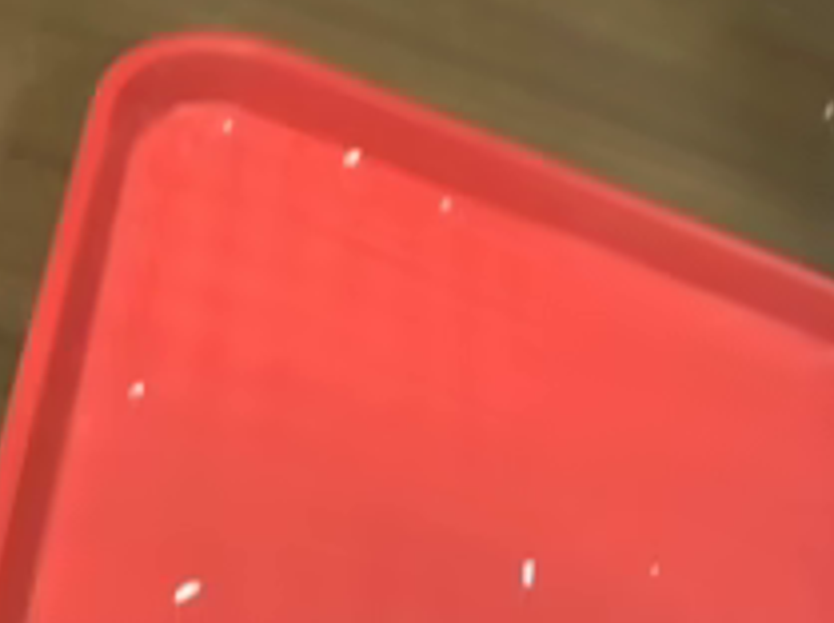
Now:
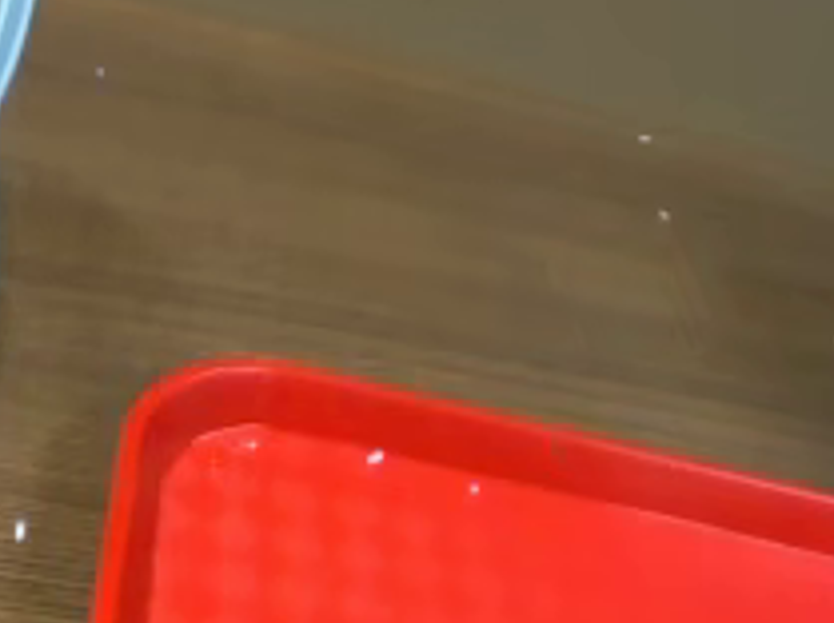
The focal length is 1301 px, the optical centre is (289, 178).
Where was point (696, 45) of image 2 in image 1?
out of view
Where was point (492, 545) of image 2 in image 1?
[455, 264]
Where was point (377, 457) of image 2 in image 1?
[353, 158]
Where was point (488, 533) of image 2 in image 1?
[453, 251]
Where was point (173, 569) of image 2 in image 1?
[132, 241]
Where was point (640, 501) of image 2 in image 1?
[607, 242]
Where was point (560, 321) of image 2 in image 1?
[557, 48]
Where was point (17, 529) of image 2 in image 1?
out of view
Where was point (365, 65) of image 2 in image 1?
out of view
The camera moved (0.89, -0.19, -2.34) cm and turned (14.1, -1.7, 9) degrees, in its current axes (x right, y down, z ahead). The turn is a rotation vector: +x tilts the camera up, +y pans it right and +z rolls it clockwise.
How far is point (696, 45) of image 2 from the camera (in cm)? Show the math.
In image 1: out of view, so can't triangulate
Depth: about 65.9 cm
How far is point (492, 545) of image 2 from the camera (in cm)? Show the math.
In image 1: (455, 264)
Lens distortion: small
With the camera's turn undone = (455, 264) rotated by (-14.1, 1.7, -9) degrees = (541, 565)
Disparity in x = 541 - 492 = 49 px
Pixels from centre = 541 - 289 = 252 px
Depth = (focal length * move right - pixels from centre * move ahead) / disparity = (1301 * 0.89 - 252 * (-2.34)) / 49 = (1157.89 - (-589.68)) / 49 = 1747.57 / 49 = 35.7 cm
